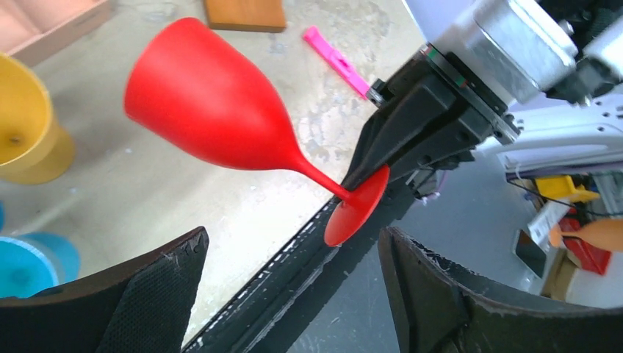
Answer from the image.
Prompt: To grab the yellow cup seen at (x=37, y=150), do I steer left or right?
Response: Left

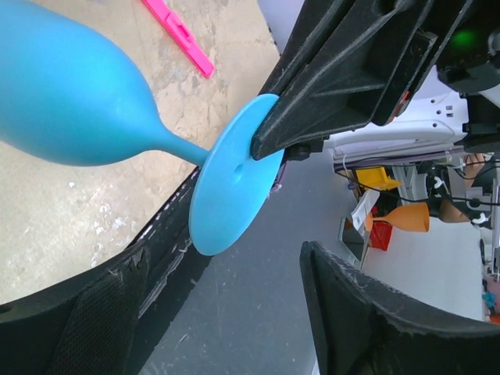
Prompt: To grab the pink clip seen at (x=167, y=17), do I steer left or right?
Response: Left

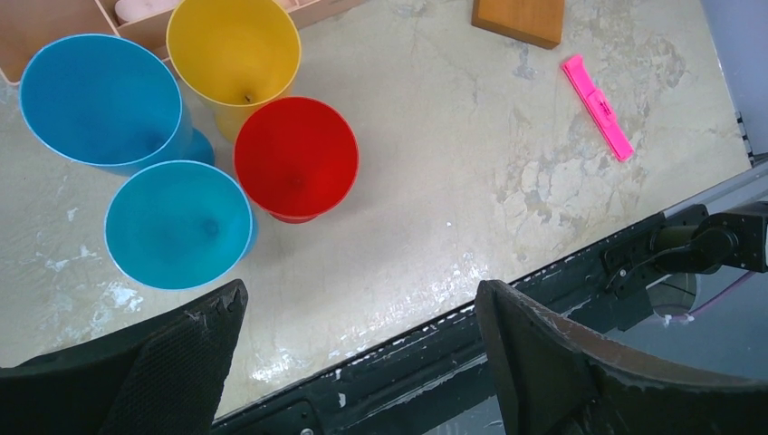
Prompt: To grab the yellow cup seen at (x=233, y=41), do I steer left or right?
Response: Left

